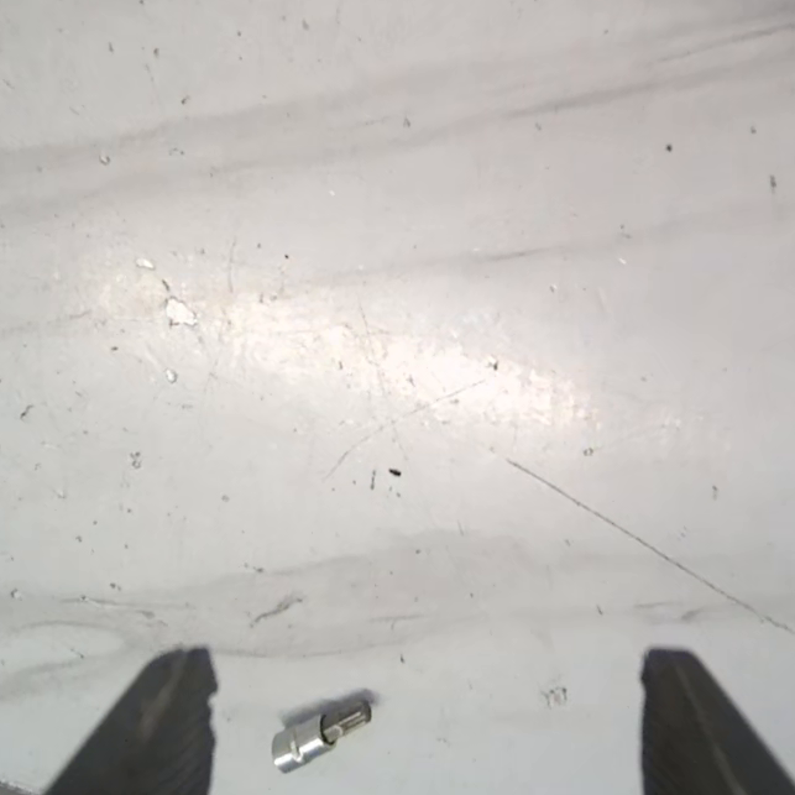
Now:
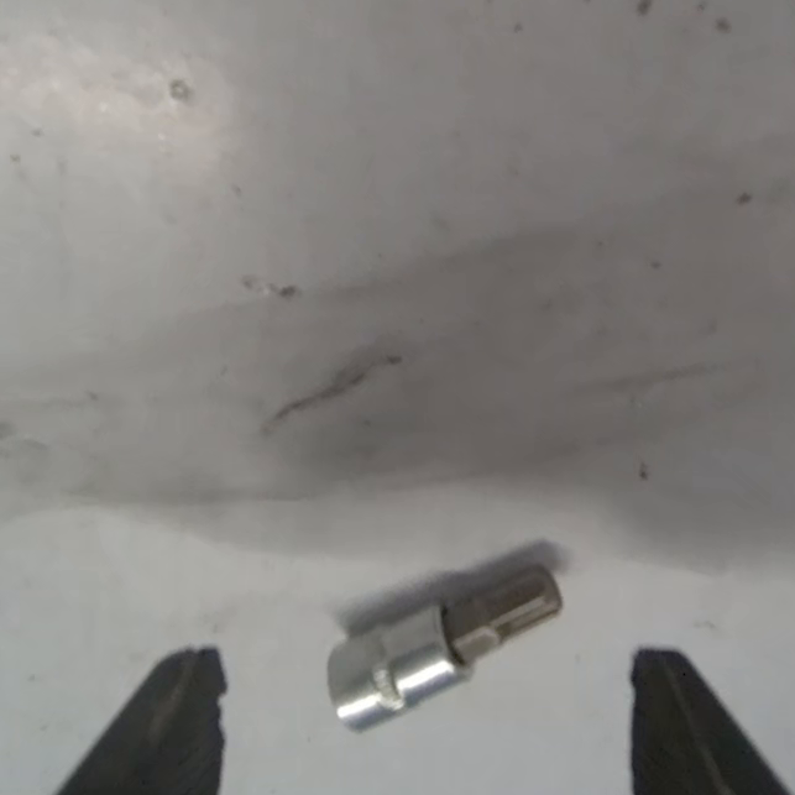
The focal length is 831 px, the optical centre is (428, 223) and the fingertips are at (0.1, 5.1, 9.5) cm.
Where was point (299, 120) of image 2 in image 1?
[264, 511]
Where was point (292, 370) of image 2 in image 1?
[262, 601]
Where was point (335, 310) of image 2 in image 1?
[277, 579]
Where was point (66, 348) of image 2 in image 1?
[178, 584]
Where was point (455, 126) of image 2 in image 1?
[316, 518]
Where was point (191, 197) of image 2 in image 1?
[228, 533]
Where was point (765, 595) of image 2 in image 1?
[464, 726]
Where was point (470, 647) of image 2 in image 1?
[331, 734]
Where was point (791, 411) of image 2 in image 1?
[455, 637]
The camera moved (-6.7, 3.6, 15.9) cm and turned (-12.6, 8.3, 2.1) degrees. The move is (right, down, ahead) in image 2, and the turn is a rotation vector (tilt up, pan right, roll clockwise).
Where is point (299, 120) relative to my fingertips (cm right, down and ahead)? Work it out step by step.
Match in image 1: (264, 511)
Lens distortion: small, but non-square pixels can throw off triangulation
Depth by eye ~ 8.2 cm
Right of the camera = (x - centre x) * depth / focal length = (299 - 428) * 8.2 / 831 = -1.3 cm
Down from the camera = (y - centre y) * depth / focal length = (120 - 223) * 8.2 / 831 = -1.0 cm
From the fingertips = (right, down, depth) - fingertips = (-1.3, -1.0, 8.2) - (0.1, 5.1, 9.5) = (-1.4, -6.1, -1.3) cm
Is that point where the fingertips would close? no
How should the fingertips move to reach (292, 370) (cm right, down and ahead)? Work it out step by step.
Match in image 1: (262, 601)
Lens distortion: small
Corrected for the turn = (262, 601) rotated by (12.6, -8.3, -2.1) degrees = (159, 415)
Shift in x = 159 - 292 = -133 px
Pixels from centre = 159 - 428 = -269 px
Depth = (focal length * move right - pixels from centre * move ahead) / shift = (831 * (-6.7) - (-269) * 15.9) / (-133) = (-5567.7 - (-4277.1)) / (-133) = -1290.6 / (-133) = 9.7 cm
Right of the camera = (x - centre x) * depth / focal length = (292 - 428) * 9.7 / 831 = -1.6 cm
Down from the camera = (y - centre y) * depth / focal length = (370 - 223) * 9.7 / 831 = 1.7 cm
From the fingertips = (right, down, depth) - fingertips = (-1.6, 1.7, 9.7) - (0.1, 5.1, 9.5) = (-1.7, -3.4, 0.2) cm
Is that point where the fingertips would close? no
